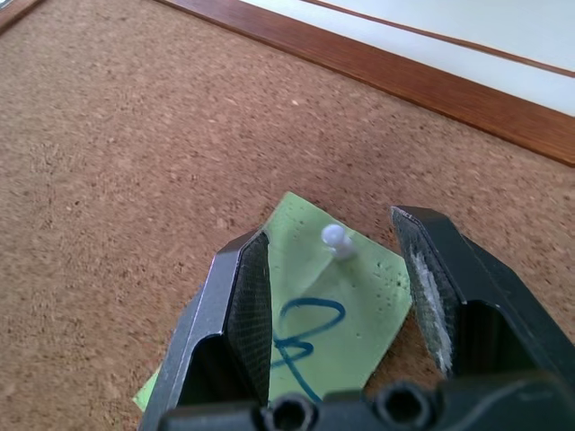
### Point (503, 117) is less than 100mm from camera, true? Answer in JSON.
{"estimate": false}

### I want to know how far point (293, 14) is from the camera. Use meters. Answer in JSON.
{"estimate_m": 0.178}

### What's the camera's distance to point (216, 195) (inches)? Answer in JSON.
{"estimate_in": 5.2}

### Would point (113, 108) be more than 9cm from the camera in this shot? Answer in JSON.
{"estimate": true}

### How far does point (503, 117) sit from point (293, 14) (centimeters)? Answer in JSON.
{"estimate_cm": 11.1}

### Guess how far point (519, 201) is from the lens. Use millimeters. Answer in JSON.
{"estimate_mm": 115}

